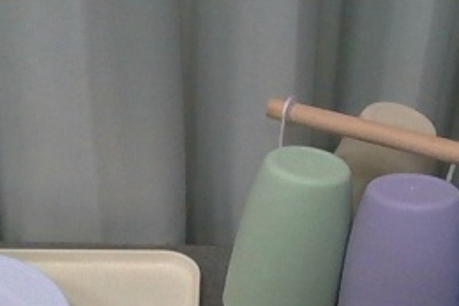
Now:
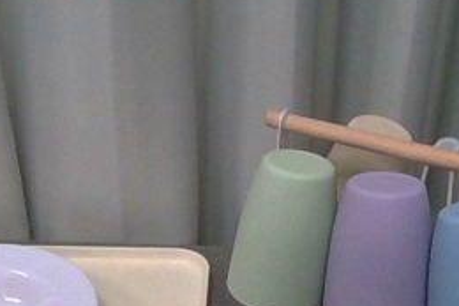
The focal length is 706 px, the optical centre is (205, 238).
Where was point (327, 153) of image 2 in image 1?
[336, 146]
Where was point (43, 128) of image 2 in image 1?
[7, 116]
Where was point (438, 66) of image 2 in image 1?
[456, 42]
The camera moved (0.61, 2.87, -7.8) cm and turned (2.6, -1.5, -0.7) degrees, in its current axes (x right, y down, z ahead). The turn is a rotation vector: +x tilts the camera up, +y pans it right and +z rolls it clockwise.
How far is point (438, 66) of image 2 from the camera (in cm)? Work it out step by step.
Match in image 1: (456, 42)
Lens distortion: small
With the camera's turn undone = (456, 42) rotated by (-2.6, 1.5, 0.7) degrees = (476, 78)
Parallax in x = 476 - 438 = 38 px
Pixels from centre = 476 - 205 = 271 px
Depth = (focal length * move right - pixels from centre * move ahead) / parallax = (706 * 0.61 - 271 * (-7.8)) / 38 = (430.66 - (-2113.8)) / 38 = 2544.46 / 38 = 67.0 cm
